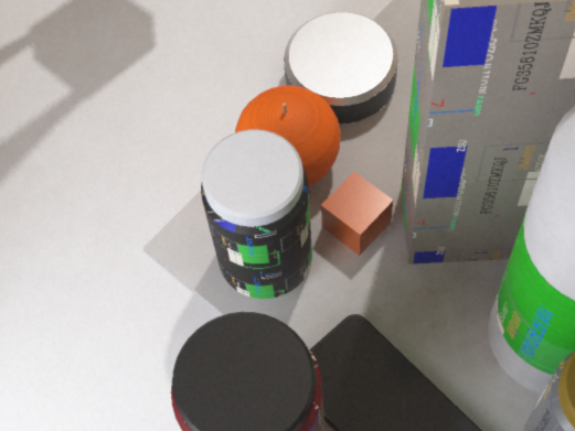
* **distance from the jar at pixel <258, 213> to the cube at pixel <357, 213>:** 12.1 centimetres
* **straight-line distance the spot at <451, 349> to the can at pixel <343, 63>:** 22.5 centimetres
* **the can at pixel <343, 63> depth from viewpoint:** 77.7 centimetres
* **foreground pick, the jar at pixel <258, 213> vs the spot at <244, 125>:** the jar at pixel <258, 213>
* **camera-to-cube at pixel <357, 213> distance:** 72.1 centimetres
